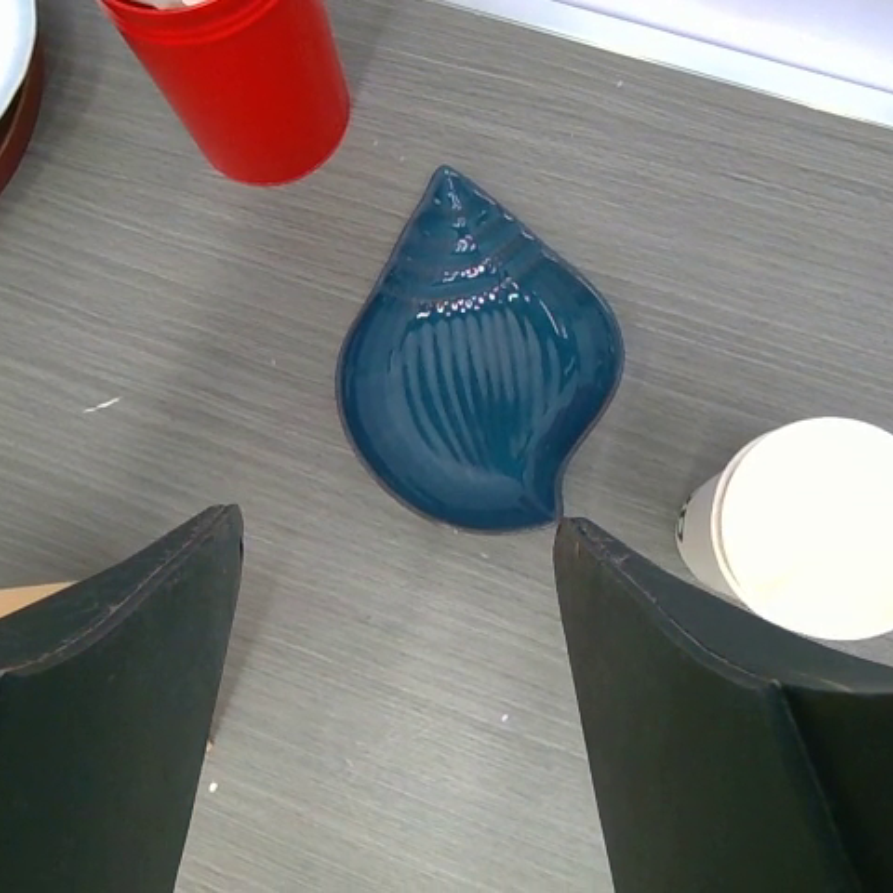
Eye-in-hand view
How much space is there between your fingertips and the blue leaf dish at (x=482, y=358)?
about 28.7cm

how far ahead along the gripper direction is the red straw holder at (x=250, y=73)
about 30.2cm

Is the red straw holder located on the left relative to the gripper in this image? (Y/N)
Y

